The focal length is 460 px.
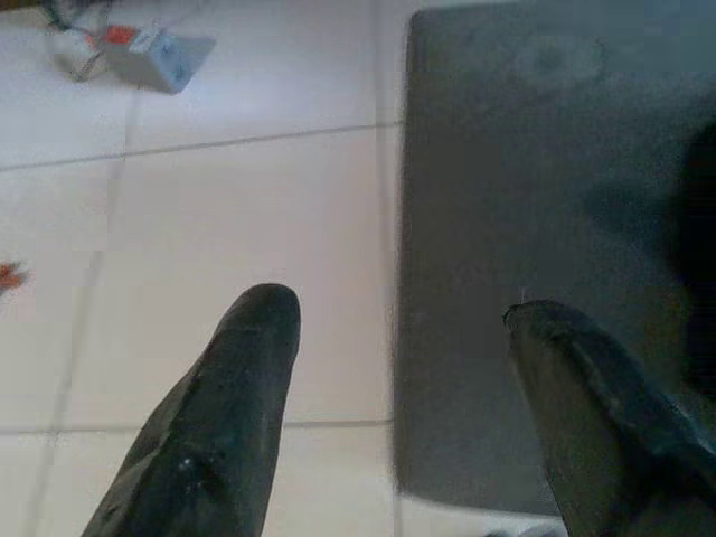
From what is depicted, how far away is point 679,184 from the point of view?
0.36 meters

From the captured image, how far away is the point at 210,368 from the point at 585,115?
1.436 feet

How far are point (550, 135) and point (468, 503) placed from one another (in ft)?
1.04

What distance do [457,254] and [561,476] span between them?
0.32 metres

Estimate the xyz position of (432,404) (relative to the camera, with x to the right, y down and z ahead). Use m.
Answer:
(0.059, 0.106, 0.350)

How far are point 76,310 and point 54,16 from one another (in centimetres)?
86.2

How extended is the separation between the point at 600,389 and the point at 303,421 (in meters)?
0.71

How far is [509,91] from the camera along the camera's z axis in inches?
17.20

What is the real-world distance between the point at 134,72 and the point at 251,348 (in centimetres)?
119.0

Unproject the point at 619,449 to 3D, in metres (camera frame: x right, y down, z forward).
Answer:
(0.036, 0.025, 0.060)

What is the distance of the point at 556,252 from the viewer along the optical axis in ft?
1.19

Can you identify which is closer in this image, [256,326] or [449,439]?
[256,326]

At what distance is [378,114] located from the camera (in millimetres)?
946

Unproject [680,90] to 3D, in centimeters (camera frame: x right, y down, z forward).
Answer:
(29.2, -16.0, 39.9)

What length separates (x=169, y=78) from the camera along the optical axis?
1024 mm

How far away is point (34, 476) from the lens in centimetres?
76.8

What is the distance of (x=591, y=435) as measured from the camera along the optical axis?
6.6 centimetres

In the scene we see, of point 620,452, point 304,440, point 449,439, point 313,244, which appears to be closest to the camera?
point 620,452

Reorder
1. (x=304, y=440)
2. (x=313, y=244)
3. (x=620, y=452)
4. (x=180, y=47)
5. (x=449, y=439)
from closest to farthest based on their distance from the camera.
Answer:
1. (x=620, y=452)
2. (x=449, y=439)
3. (x=304, y=440)
4. (x=313, y=244)
5. (x=180, y=47)

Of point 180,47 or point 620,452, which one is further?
point 180,47

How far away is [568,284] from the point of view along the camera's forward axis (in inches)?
13.81

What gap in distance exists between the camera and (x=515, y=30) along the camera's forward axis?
47.2 cm

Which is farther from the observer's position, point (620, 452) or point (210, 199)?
point (210, 199)
